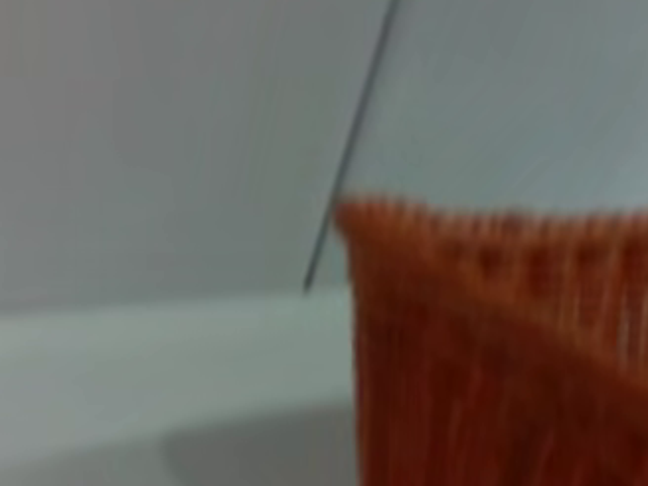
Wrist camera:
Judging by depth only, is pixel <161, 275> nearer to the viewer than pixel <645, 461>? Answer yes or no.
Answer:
no
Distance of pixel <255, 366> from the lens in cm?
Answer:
54.4 cm
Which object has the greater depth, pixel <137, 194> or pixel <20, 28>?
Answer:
pixel <137, 194>
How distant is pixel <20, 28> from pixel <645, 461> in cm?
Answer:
27.1 cm
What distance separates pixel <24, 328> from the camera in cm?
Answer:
50.1 cm
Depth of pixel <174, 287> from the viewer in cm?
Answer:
55.3 cm
